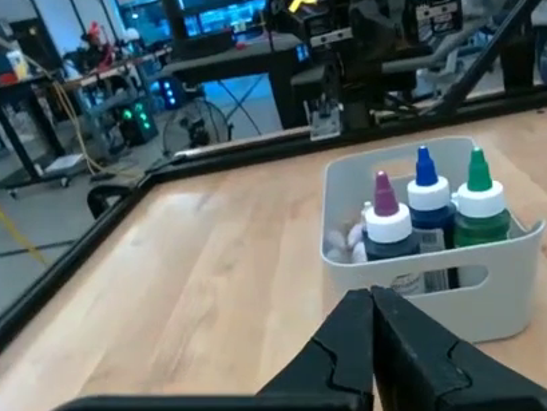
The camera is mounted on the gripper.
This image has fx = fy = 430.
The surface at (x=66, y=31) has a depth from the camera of 432.1cm.
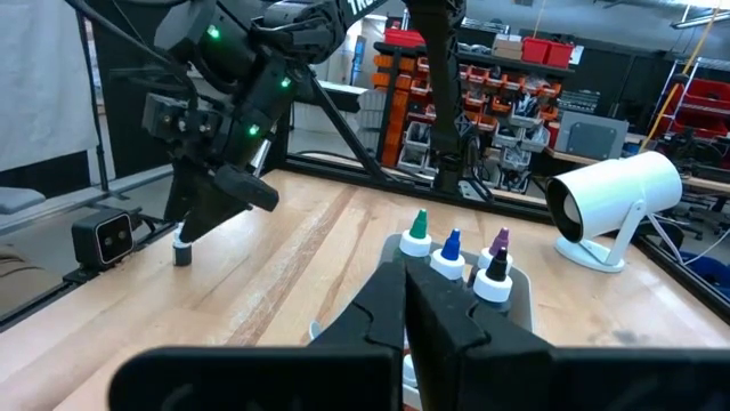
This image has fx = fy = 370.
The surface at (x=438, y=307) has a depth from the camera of 7.3cm.
